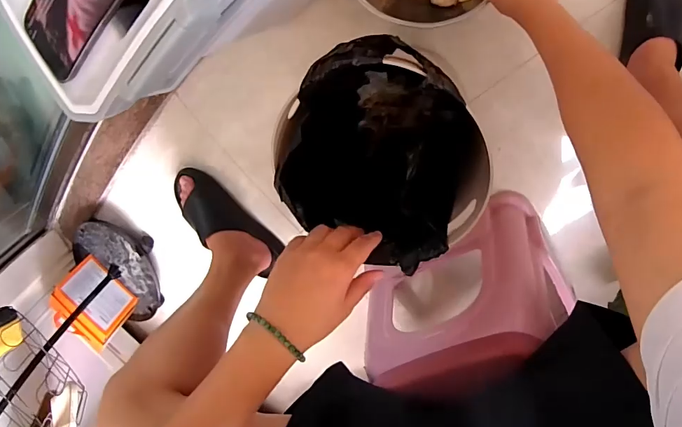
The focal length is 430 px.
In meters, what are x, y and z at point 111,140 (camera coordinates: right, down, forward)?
(-0.505, -0.148, 0.829)

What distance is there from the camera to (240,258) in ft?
2.44

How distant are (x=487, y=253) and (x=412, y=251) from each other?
0.21 metres

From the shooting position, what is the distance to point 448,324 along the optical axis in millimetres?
562

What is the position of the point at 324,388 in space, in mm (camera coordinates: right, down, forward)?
(-29, 233, 546)

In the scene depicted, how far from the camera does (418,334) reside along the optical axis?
589 millimetres

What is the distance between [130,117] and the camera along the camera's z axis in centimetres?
78.7

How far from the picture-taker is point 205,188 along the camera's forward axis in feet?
2.63

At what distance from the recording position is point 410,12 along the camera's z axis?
605mm

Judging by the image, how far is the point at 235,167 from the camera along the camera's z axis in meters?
0.80

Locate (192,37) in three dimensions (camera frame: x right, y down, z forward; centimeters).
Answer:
(-10.5, -11.5, 26.2)

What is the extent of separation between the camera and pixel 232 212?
83.5 centimetres

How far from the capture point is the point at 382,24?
66.5 centimetres
